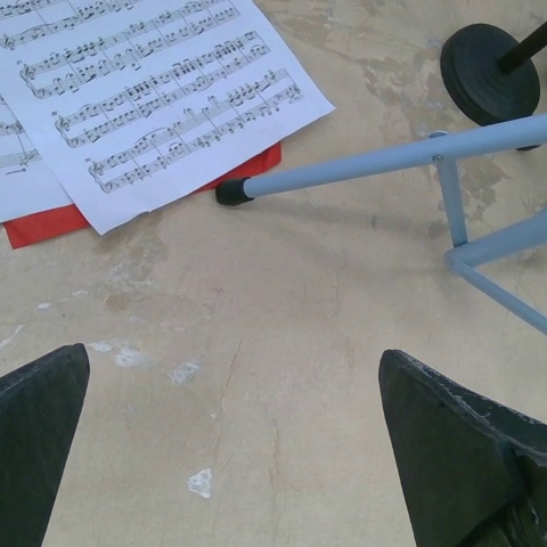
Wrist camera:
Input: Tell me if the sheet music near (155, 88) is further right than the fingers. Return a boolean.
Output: false
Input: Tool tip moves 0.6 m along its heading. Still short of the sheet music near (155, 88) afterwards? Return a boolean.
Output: false
